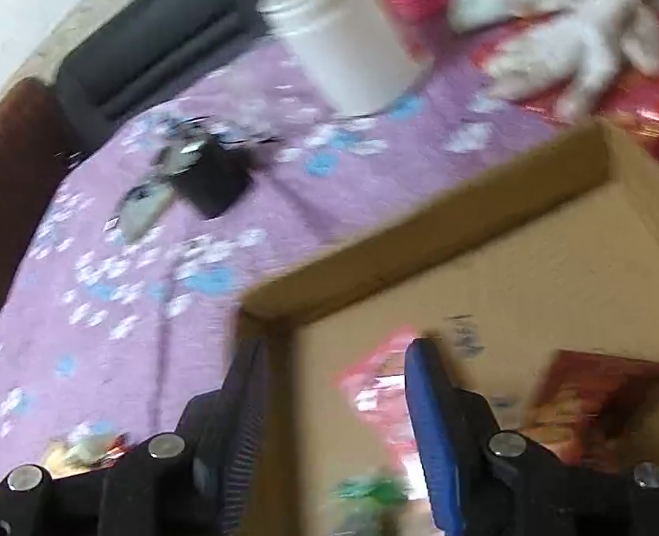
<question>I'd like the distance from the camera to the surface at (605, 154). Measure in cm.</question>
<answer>about 19.3cm</answer>
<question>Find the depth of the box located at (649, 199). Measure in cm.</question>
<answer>about 17.1cm</answer>
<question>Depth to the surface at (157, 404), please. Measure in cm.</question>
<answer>about 29.2cm</answer>
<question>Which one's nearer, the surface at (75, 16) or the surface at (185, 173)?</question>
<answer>the surface at (185, 173)</answer>
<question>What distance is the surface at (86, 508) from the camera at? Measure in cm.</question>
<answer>about 6.8cm</answer>
